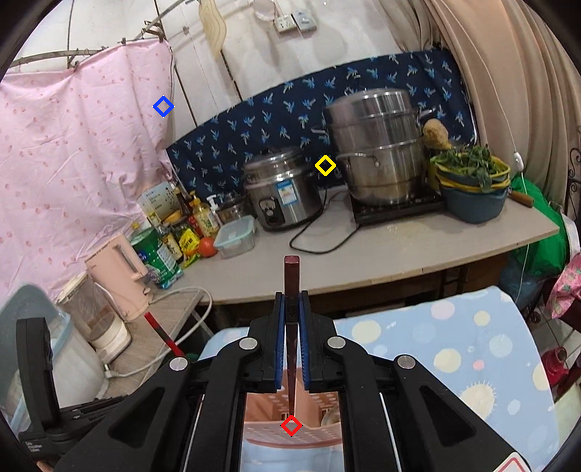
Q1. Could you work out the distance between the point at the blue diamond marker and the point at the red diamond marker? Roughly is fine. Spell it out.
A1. One thousand three hundred three millimetres.

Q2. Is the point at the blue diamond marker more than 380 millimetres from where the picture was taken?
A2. Yes.

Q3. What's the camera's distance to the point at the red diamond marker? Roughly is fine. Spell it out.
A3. One hundred sixty-one millimetres.

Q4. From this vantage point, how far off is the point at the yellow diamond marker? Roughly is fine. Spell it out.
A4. Nine hundred forty-three millimetres.

